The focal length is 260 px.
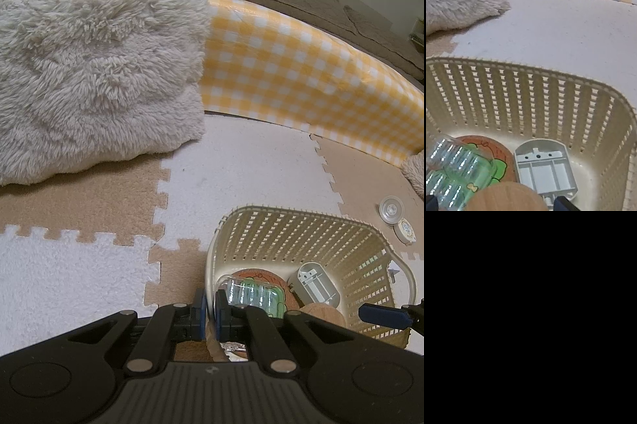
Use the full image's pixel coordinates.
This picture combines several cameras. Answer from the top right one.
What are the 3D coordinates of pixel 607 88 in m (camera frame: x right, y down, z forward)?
(0.053, -0.012, 0.180)

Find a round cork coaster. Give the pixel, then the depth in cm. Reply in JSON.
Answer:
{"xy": [498, 152], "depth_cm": 24.6}

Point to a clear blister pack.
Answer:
(453,173)

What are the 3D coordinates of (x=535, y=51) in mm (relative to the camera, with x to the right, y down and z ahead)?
(6, -74, 353)

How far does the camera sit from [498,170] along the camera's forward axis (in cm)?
23.4

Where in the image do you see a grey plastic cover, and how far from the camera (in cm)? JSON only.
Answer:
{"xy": [544, 170], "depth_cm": 22.2}

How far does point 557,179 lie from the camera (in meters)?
0.218

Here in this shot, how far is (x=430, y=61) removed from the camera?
0.210 metres

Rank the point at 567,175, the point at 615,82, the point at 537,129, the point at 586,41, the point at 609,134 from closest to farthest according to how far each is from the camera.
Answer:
the point at 609,134
the point at 567,175
the point at 537,129
the point at 615,82
the point at 586,41

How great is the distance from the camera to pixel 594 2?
1.399ft

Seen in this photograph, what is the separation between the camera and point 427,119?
243 millimetres

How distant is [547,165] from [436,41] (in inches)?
10.75

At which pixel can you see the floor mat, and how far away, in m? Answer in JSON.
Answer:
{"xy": [563, 31], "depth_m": 0.377}

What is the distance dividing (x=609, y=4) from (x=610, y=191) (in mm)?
345

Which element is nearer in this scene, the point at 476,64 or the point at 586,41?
the point at 476,64

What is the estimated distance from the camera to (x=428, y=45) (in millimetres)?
379

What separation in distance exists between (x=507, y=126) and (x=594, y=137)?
8.5cm

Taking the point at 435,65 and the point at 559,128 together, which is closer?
the point at 435,65

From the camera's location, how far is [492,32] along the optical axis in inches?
15.21

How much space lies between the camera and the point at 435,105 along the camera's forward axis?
242 millimetres

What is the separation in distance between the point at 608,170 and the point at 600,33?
232mm
